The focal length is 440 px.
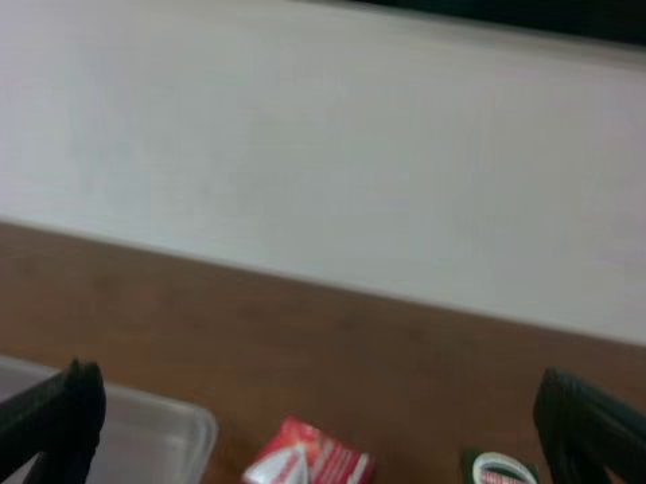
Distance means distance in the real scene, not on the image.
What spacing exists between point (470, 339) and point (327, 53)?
409 mm

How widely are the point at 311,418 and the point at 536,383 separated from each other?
0.283 metres

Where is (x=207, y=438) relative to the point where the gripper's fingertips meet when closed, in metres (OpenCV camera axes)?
(-0.075, 0.095, 0.191)

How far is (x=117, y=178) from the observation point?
616mm

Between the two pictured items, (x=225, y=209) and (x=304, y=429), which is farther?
(x=225, y=209)

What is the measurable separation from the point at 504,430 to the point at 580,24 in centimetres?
44.3

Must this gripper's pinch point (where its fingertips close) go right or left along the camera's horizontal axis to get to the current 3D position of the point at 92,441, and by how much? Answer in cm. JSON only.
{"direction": "left", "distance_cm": 4.7}

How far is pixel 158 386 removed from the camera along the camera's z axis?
1.434 feet

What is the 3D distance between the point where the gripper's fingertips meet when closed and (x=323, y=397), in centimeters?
38.5

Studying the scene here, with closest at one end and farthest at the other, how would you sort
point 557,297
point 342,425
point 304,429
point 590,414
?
1. point 590,414
2. point 304,429
3. point 342,425
4. point 557,297

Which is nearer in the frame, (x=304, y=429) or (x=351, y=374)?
(x=304, y=429)

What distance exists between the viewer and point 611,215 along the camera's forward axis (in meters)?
0.555

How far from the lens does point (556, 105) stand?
51.0cm

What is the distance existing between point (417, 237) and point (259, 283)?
0.766 feet

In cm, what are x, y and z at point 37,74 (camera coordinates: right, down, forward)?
(-37.9, -22.2, 56.8)

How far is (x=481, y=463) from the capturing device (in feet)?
1.248

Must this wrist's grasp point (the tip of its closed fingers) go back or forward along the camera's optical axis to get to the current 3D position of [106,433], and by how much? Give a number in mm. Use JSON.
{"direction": "forward", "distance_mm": 287}

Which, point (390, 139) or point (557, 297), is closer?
point (390, 139)

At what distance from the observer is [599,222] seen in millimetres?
560

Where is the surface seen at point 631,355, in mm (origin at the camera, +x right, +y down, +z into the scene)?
(428, 158, 604)

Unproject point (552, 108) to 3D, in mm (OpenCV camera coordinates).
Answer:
(269, -157, 511)

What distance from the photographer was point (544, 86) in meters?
0.503

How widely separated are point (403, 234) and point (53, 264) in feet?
1.593

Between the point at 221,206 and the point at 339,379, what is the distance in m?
0.290

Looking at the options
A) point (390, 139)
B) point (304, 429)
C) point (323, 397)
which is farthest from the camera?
point (390, 139)

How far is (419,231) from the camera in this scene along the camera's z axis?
59.4 cm

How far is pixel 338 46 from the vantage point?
511 mm
